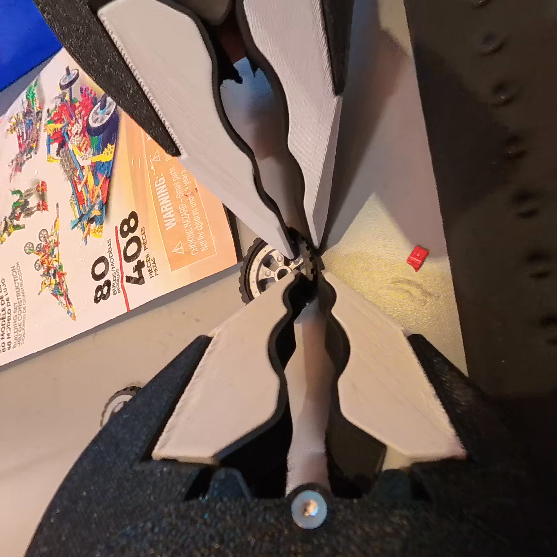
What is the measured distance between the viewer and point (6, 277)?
0.972ft

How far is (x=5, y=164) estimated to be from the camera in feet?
1.093

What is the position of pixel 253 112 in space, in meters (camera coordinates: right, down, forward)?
(-0.013, -0.096, 0.200)

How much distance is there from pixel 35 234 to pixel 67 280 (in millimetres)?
64

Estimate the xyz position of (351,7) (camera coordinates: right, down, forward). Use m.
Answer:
(0.025, -0.086, 0.108)

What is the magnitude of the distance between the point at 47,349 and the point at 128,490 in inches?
9.78

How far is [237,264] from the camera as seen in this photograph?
0.184 meters

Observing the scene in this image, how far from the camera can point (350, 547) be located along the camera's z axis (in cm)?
4.2

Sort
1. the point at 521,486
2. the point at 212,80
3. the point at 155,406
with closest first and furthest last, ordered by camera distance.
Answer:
the point at 521,486
the point at 155,406
the point at 212,80

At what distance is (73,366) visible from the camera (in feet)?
0.783

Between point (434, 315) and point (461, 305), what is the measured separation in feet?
0.042

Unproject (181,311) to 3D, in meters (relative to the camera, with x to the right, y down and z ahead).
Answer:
(-0.057, 0.022, 0.198)

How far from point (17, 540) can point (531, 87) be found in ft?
1.298

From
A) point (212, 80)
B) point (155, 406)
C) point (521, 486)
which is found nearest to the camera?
point (521, 486)

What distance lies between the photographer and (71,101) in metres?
0.293

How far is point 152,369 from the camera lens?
20.0cm

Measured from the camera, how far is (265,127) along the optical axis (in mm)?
193

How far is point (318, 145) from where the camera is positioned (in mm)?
126

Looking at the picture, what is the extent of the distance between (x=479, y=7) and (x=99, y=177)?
244mm

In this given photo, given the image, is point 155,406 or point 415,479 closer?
point 415,479

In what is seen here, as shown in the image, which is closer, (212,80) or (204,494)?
(204,494)

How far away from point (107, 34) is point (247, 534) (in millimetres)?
132
